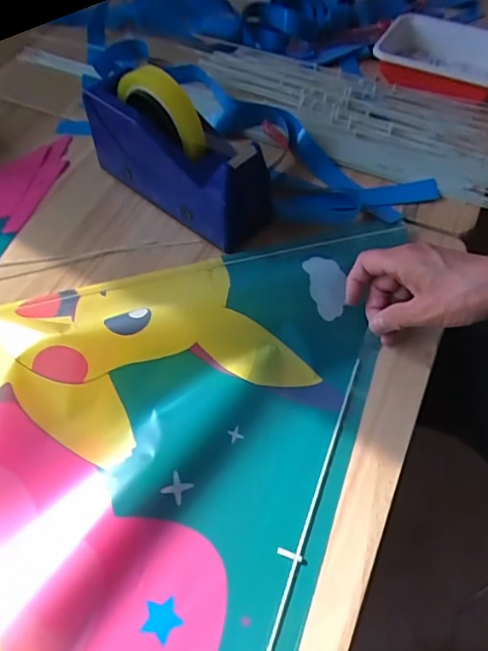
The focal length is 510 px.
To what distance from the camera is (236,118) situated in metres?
0.621

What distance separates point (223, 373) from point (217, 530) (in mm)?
120

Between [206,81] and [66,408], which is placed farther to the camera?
[206,81]

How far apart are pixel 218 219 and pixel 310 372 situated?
0.551ft

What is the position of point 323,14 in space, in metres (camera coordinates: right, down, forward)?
(0.131, -0.509, 0.835)

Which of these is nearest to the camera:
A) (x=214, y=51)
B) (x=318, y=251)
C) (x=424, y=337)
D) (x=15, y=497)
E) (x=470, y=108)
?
(x=15, y=497)

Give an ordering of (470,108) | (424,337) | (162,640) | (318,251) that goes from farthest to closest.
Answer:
(470,108), (318,251), (424,337), (162,640)

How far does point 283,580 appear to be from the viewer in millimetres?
350

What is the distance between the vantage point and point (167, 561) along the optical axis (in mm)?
355

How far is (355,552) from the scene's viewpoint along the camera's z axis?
0.358 meters

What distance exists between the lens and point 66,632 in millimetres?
323

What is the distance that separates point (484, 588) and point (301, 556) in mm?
626

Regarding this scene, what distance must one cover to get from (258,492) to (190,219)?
27.1 cm

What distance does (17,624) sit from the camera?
12.48 inches

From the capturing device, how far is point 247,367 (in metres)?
0.426

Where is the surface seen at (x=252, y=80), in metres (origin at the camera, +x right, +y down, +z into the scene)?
(0.012, -0.334, 0.695)

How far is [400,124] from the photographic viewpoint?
63.1 centimetres

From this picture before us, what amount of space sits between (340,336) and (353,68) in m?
0.455

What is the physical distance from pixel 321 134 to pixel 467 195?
186mm

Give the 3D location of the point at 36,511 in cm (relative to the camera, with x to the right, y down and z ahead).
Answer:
(-15.0, 13.4, 36.8)

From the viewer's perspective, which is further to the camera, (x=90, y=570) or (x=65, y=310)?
(x=65, y=310)

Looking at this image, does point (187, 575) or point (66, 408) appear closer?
point (187, 575)

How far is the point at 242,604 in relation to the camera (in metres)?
0.342
